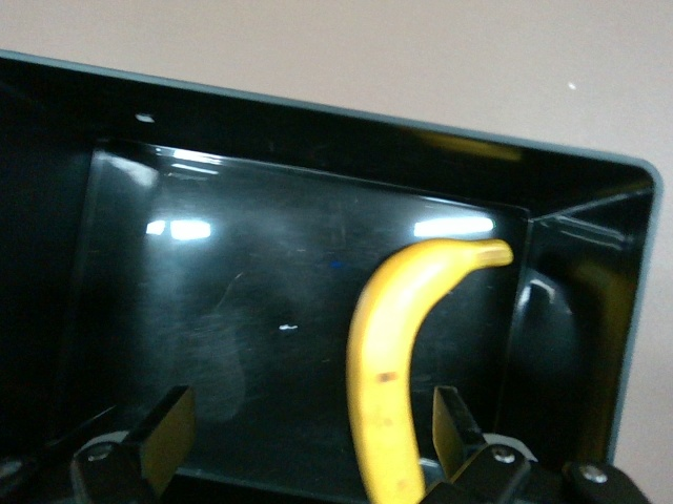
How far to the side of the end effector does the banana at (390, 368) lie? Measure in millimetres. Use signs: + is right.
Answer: 40
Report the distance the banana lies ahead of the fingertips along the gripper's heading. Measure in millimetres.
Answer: 71
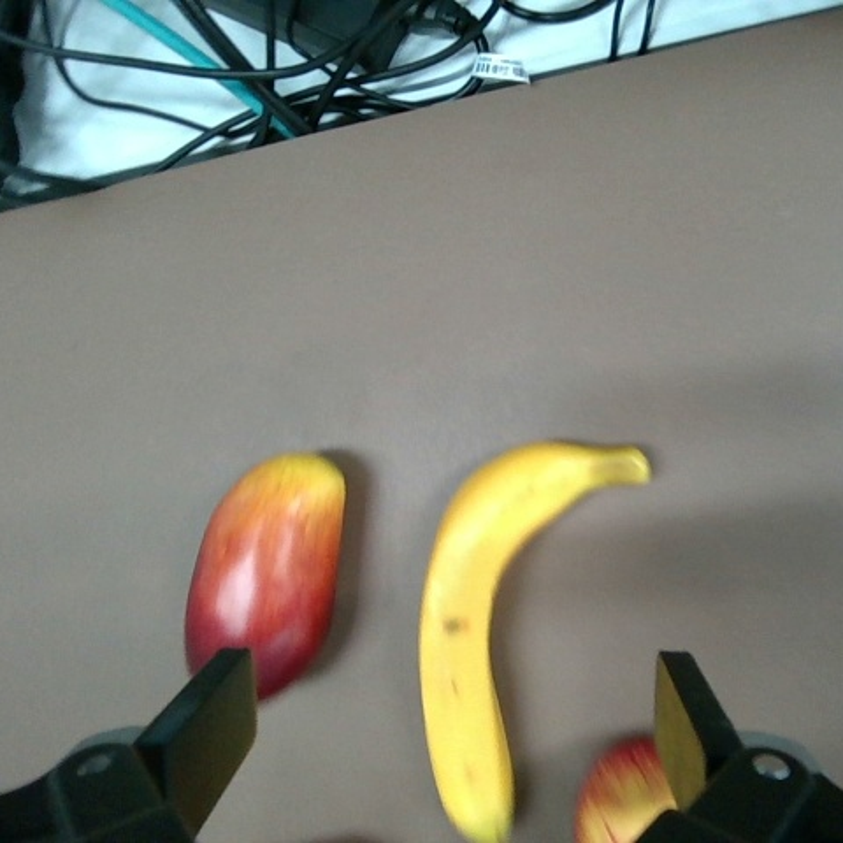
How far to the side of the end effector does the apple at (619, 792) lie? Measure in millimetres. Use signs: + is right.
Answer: 59
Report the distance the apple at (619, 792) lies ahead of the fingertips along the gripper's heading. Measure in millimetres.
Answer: 102
